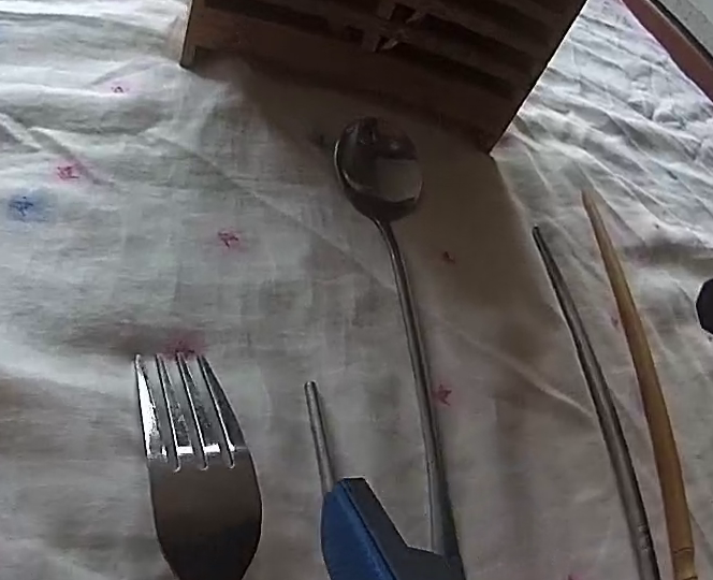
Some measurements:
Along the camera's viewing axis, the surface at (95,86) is 0.210 metres out.
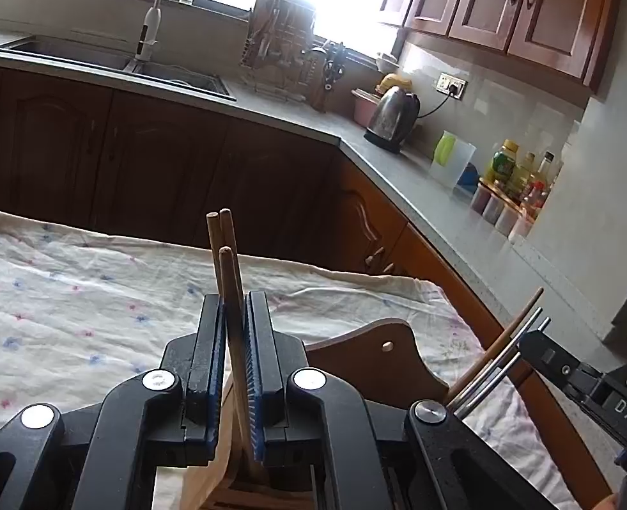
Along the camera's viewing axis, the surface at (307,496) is 0.175 metres out.
